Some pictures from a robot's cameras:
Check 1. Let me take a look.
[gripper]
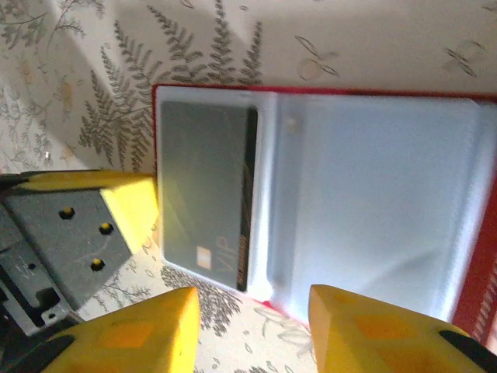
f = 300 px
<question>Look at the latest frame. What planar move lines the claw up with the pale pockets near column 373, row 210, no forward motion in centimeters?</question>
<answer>right: 4.3, up: 1.8</answer>
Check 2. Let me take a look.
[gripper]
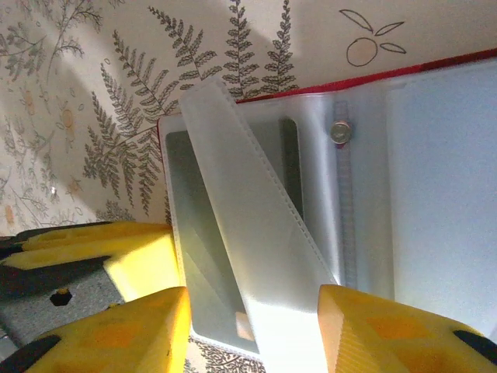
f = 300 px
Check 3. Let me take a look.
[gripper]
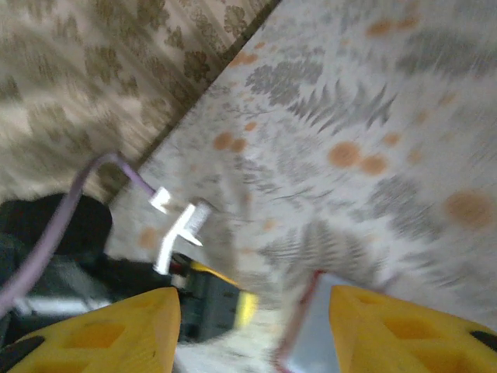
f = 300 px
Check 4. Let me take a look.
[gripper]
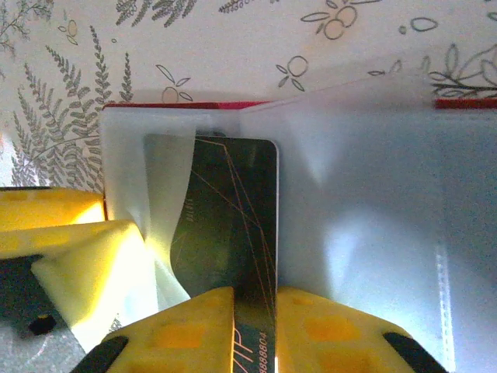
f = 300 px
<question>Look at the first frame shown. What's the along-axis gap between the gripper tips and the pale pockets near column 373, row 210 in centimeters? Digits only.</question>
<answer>2.4</answer>
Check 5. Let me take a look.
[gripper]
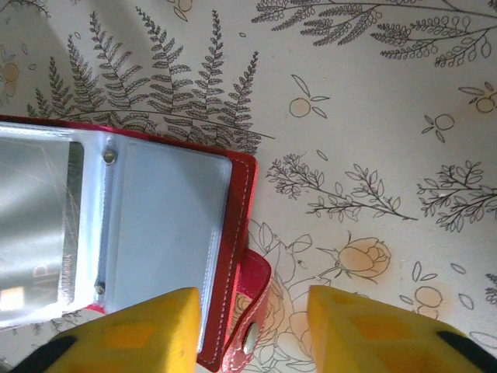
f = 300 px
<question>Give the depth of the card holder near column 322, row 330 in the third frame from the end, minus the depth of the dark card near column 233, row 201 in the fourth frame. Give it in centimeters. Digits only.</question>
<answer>19.3</answer>
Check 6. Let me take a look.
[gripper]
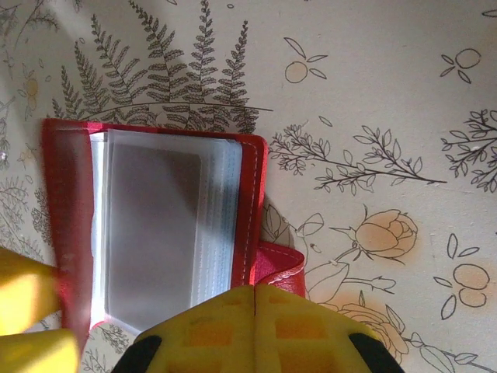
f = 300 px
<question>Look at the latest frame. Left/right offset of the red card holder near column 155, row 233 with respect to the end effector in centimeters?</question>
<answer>left: 4.2</answer>
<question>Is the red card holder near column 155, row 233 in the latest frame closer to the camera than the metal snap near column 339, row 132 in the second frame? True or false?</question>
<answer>false</answer>
